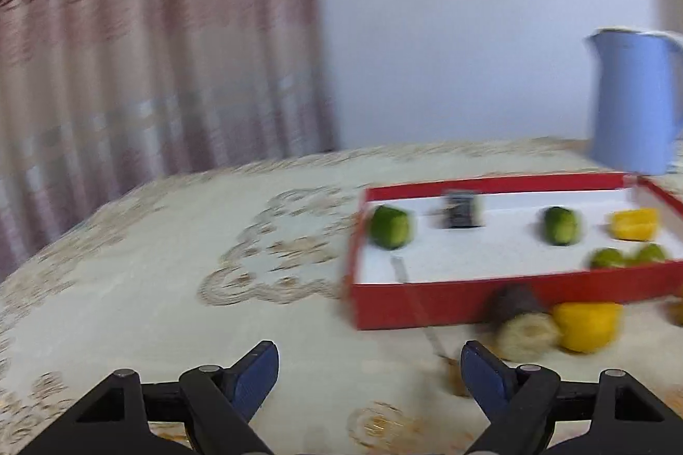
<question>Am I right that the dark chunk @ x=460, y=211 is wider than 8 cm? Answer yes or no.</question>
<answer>No</answer>
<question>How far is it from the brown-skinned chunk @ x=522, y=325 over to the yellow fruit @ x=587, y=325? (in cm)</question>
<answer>About 4.2 cm</answer>
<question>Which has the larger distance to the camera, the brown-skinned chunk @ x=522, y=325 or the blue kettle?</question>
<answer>The blue kettle</answer>
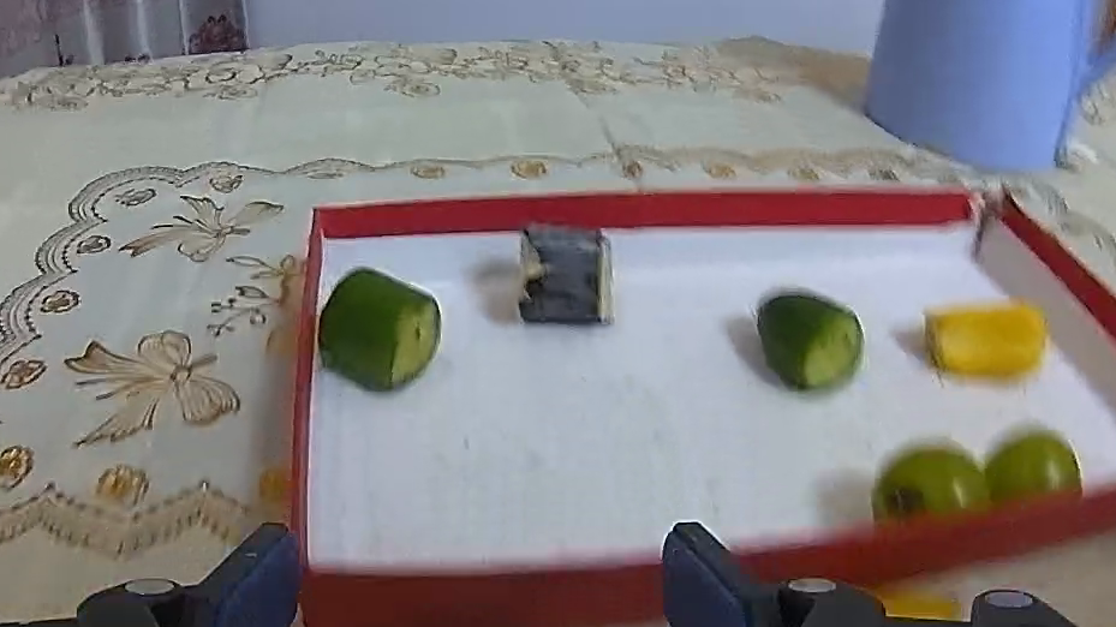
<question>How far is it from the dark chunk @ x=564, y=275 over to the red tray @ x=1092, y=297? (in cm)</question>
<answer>About 23.1 cm</answer>
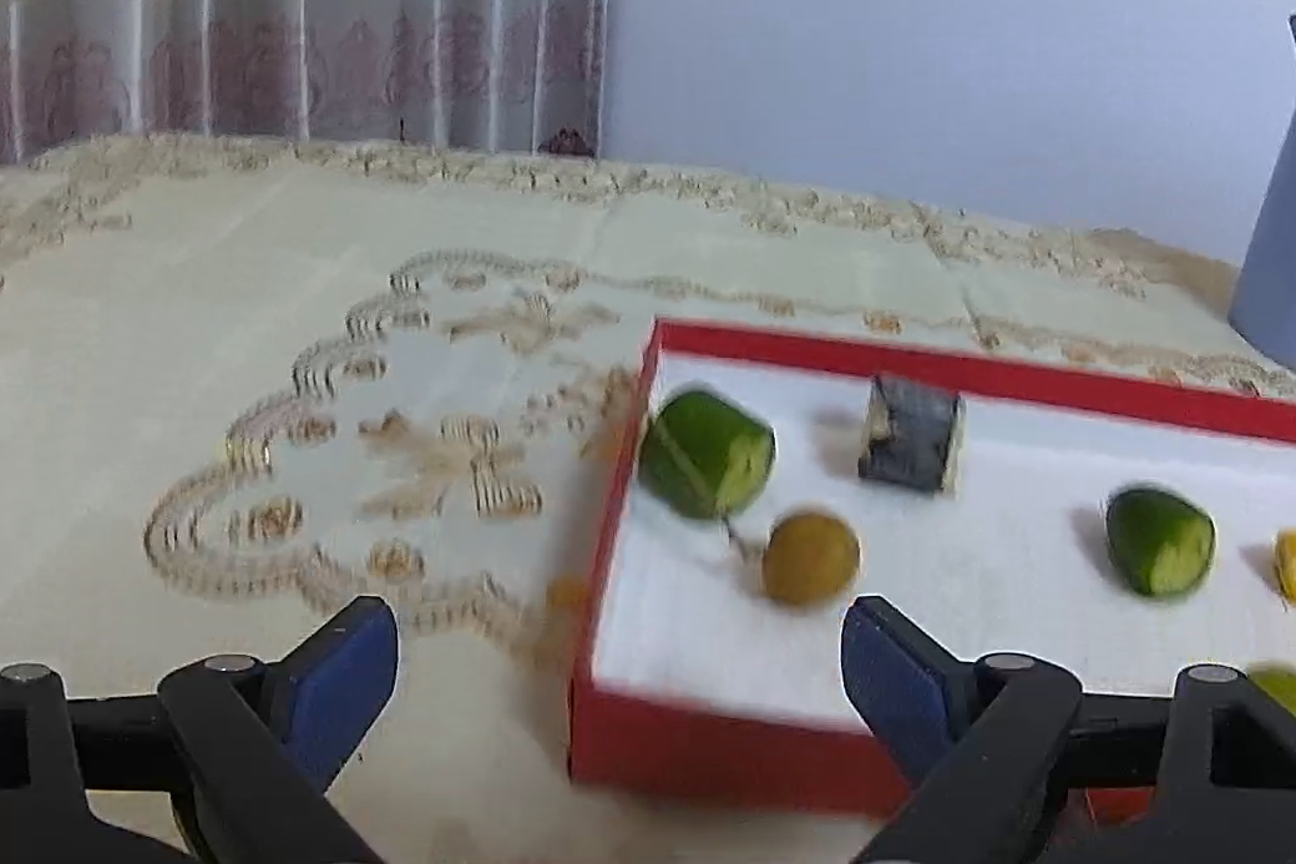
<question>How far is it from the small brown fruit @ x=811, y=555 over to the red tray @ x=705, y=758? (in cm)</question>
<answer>About 8.1 cm</answer>
